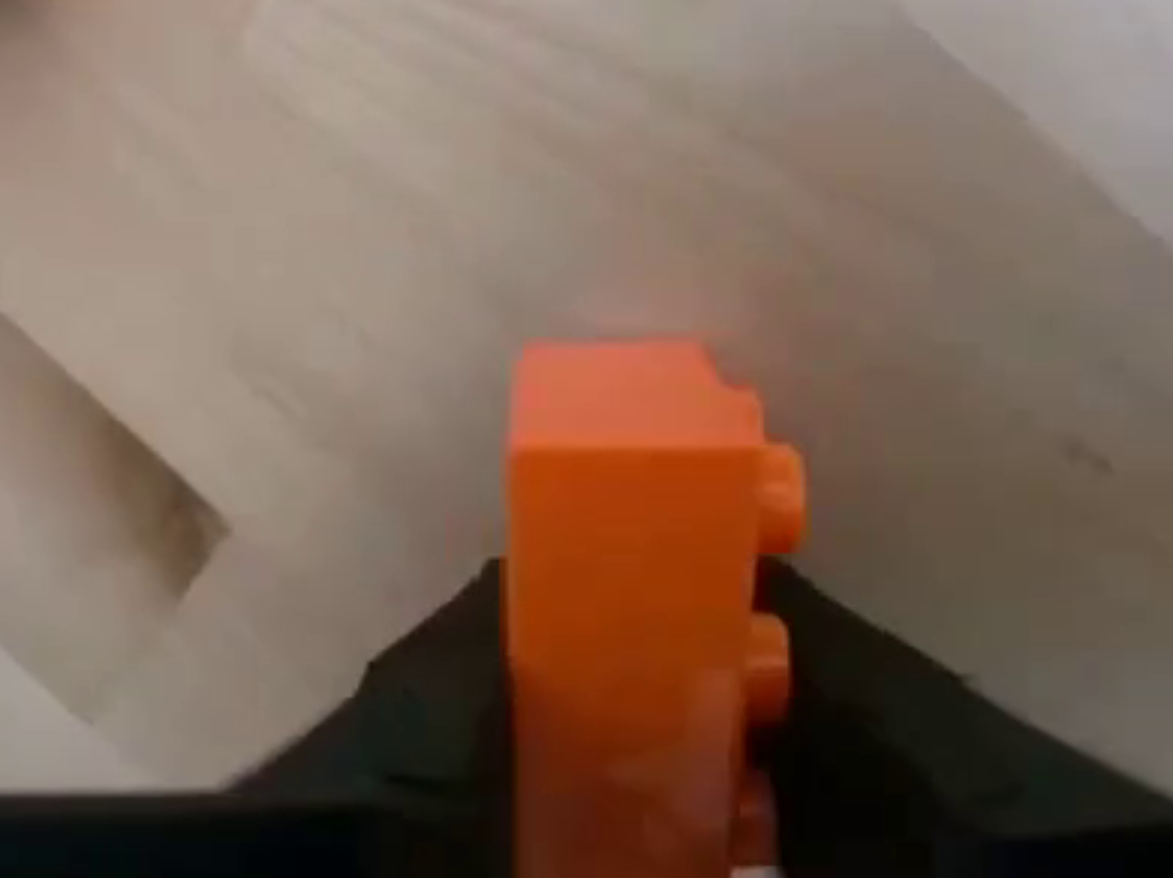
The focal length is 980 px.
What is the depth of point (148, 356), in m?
0.099
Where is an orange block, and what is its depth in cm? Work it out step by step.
Location: (651, 479)
Edge pixels: (506, 652), (786, 652)
Apparent size = 786 − 506 = 280 px
True size ≈ 2.3 cm
Depth = focal length × true size / apparent size = 980 × 2.3 / 280 = 8.1 cm
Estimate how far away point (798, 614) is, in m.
0.087
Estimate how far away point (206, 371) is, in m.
0.097
